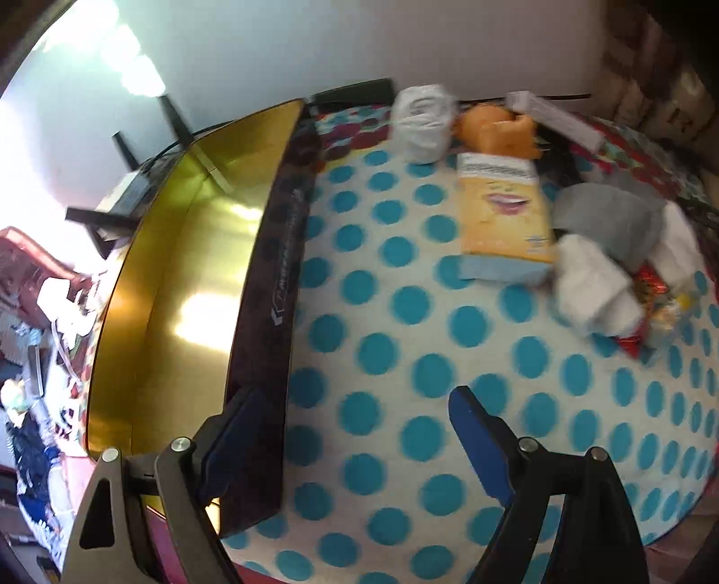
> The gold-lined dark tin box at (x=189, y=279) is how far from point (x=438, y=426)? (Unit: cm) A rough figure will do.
They're about 22 cm apart.
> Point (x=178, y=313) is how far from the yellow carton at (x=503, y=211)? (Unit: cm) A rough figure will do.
They're about 25 cm apart.
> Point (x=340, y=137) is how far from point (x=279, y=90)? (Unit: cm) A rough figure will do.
They're about 12 cm apart.
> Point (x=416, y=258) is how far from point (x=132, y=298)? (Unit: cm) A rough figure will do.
They're about 23 cm apart.
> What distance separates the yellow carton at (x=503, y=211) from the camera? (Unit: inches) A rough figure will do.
I'd estimate 5 in.
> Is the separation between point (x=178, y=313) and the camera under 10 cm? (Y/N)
N.
